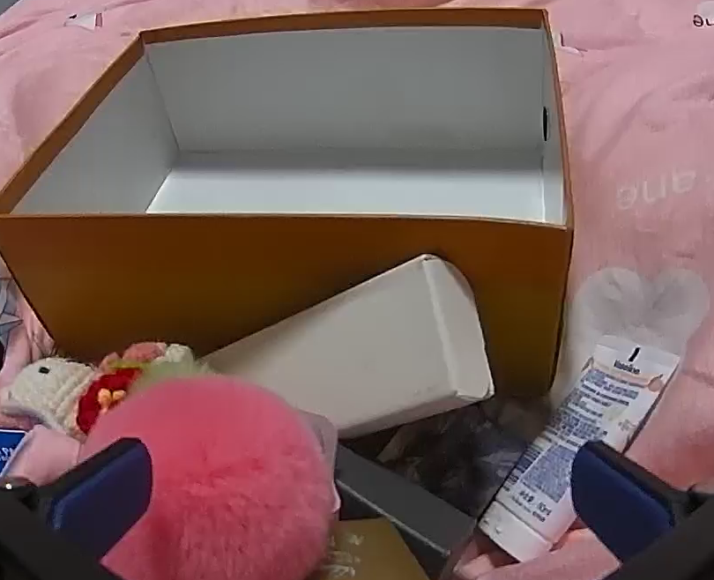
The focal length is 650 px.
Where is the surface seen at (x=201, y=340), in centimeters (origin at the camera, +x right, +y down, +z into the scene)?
(-8.4, 2.7, 35.0)

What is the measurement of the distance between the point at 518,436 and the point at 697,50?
33.3cm

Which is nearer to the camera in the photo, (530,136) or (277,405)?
(277,405)

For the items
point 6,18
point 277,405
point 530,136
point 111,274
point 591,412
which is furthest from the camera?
point 6,18

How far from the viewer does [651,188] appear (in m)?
0.333

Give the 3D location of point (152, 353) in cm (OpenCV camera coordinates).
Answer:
(-9.5, 2.9, 29.4)

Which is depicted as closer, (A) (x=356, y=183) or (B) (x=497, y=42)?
(B) (x=497, y=42)

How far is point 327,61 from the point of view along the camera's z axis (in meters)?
0.449

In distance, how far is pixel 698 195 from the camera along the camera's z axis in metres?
0.302

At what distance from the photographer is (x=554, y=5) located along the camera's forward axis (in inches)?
25.95

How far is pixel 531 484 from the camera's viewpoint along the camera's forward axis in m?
0.282

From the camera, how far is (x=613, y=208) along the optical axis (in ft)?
1.135

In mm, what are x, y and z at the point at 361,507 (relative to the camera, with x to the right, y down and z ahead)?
(2, 86, 253)

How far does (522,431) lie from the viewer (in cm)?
32.2

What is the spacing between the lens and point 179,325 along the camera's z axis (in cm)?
34.4

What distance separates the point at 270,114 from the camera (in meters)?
0.494

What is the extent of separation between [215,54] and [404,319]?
295 mm

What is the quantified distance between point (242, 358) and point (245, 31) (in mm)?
251

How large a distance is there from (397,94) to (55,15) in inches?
22.41

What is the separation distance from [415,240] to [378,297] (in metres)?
0.029

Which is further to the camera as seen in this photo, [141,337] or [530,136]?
[530,136]

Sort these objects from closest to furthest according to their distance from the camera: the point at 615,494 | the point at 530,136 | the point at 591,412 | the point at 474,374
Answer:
1. the point at 615,494
2. the point at 474,374
3. the point at 591,412
4. the point at 530,136

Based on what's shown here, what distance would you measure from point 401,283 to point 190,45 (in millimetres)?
295
